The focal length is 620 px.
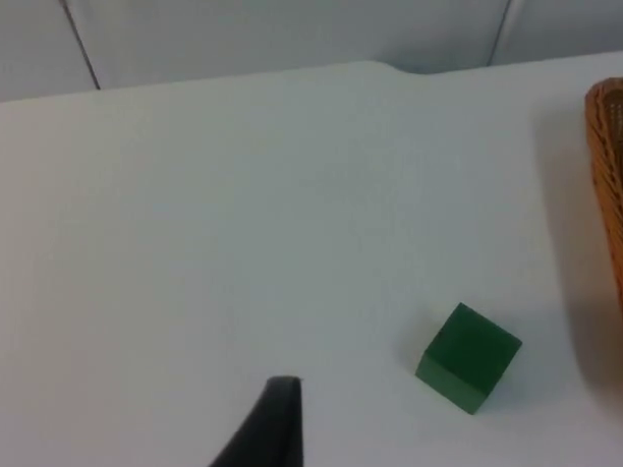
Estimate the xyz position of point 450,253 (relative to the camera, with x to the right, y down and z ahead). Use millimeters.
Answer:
(116, 17, 520)

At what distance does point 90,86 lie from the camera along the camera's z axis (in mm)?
605

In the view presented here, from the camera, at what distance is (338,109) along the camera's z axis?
604mm

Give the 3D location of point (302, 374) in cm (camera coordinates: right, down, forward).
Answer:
(-0.7, 10.6, 46.7)

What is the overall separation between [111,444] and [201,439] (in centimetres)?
6.2

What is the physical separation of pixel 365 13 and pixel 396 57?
6.8 cm

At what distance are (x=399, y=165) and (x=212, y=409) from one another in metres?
0.270

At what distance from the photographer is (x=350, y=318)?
491 mm

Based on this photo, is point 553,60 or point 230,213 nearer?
point 230,213

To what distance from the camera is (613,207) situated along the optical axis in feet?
1.537

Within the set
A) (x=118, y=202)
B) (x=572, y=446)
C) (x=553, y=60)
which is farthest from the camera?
(x=553, y=60)

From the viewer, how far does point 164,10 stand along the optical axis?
0.548 m

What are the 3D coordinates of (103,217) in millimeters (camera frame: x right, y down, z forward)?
(-178, -14, 541)

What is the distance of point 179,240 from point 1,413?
18.3 centimetres

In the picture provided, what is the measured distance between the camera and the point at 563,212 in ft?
1.776

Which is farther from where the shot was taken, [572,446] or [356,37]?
[356,37]

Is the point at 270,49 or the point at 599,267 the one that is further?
the point at 270,49

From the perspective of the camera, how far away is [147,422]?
449 millimetres

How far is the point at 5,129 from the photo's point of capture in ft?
1.942

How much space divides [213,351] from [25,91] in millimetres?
318

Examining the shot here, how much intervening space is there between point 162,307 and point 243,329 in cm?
6.8

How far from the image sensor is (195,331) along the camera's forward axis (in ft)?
1.595

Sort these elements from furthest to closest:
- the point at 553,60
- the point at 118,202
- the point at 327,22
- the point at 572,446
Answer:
the point at 553,60 → the point at 327,22 → the point at 118,202 → the point at 572,446
